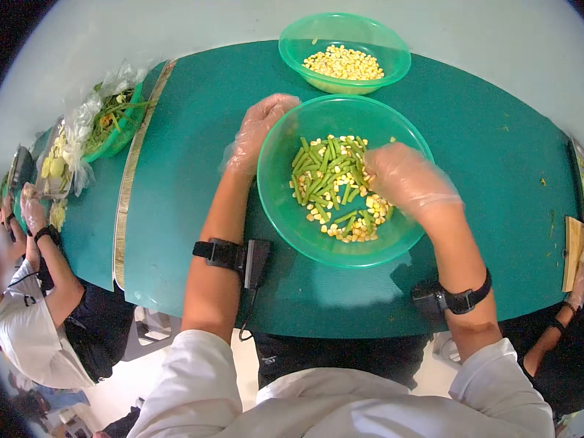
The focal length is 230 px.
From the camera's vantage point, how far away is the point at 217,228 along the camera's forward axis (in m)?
0.291

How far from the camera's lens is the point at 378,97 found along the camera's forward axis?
0.341 m

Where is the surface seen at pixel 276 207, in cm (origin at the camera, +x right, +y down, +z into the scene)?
(-2.0, -1.5, 28.9)

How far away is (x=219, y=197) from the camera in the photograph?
294 millimetres

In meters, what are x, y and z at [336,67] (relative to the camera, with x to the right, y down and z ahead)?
(0.080, -0.298, 0.359)

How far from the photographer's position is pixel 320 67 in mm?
366

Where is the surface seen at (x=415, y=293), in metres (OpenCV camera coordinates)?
(0.201, 0.121, 0.313)

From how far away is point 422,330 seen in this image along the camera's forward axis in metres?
0.341

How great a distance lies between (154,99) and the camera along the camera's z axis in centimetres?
42.1

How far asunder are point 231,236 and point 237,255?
0.027 metres

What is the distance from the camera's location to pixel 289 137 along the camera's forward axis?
324mm

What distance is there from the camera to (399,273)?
1.033 ft

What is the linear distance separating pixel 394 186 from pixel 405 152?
0.047 metres

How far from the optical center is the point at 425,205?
0.647ft

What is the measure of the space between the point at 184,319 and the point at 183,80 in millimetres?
504
